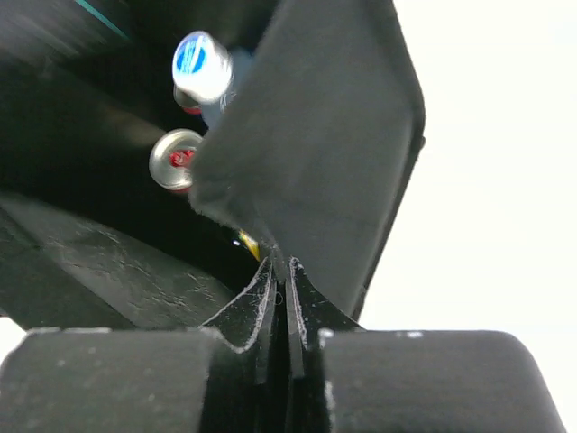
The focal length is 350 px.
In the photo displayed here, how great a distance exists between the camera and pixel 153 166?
0.928ft

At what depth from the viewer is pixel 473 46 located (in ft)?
1.25

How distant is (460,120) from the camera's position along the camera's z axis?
0.36 metres

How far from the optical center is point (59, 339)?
0.111 ft

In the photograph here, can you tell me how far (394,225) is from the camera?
0.35m

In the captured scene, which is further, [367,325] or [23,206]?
[367,325]

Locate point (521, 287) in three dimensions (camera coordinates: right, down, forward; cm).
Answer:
(20.2, 6.0, 30.1)

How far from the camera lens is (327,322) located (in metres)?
0.08

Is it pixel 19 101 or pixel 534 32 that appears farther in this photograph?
pixel 534 32

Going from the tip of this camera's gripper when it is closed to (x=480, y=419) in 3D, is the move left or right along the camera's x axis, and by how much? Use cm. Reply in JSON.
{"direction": "right", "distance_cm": 1.8}

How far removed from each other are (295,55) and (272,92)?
17 mm

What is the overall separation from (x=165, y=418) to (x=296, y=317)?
0.06m

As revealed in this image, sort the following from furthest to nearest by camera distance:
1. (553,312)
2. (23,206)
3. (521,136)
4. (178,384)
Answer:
(521,136), (553,312), (23,206), (178,384)

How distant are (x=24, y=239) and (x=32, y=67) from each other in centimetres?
10.0

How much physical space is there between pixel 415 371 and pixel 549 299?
13.32 inches

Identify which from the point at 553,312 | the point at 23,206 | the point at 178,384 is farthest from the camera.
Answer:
the point at 553,312

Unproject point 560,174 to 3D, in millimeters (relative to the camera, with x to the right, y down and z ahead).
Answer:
(249, -39, 317)

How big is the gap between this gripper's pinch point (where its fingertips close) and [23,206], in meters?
0.14

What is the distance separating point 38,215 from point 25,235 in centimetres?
1.8

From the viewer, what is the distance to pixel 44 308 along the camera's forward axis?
0.464 ft

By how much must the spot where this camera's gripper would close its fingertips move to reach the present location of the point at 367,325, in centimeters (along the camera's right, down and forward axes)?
(7.7, 8.0, 18.1)

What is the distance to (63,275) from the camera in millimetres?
156

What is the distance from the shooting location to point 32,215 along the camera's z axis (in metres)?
0.17

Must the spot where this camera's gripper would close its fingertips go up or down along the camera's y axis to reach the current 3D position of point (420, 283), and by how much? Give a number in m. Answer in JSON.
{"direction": "down", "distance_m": 0.041}

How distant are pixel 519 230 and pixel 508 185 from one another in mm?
44

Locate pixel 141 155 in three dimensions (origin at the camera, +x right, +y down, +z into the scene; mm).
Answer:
(-115, -49, 277)
